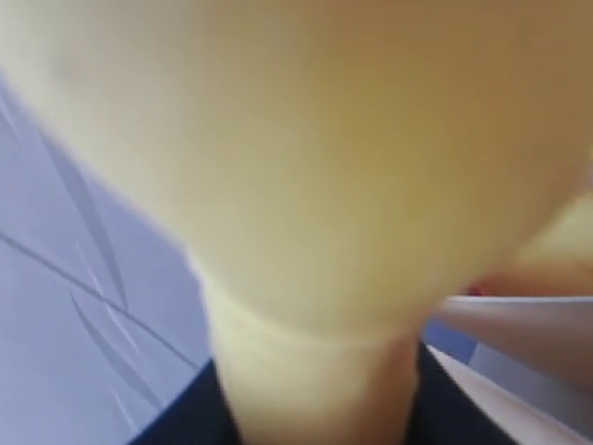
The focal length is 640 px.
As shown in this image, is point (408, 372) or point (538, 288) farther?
point (538, 288)

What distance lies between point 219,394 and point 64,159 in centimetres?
37.8

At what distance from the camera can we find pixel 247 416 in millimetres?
86

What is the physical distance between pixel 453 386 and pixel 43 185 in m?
0.39

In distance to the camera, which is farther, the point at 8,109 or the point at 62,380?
the point at 62,380

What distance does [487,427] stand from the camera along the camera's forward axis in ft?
0.27

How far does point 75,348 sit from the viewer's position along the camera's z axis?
449 millimetres

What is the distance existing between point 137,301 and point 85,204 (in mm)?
77

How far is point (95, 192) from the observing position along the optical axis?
44.5 centimetres

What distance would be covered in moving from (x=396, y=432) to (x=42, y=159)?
1.279ft

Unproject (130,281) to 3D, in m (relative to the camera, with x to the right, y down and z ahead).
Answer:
(-0.116, 0.041, 0.461)

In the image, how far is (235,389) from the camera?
0.291 ft

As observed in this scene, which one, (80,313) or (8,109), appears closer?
(8,109)

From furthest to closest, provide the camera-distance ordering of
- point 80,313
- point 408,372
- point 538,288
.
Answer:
point 80,313, point 538,288, point 408,372

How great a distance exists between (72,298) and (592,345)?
328 millimetres

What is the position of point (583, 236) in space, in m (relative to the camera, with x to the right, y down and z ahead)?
(0.131, 0.007, 0.293)

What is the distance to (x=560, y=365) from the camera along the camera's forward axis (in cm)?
30.8

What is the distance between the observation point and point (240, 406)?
0.284 feet

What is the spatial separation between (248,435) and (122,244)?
386mm

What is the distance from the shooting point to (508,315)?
0.25 meters

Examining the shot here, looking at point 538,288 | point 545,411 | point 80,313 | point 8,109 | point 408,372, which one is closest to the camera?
point 408,372

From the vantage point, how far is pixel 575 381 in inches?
13.31

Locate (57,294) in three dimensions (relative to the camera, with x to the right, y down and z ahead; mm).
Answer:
(-158, 48, 439)
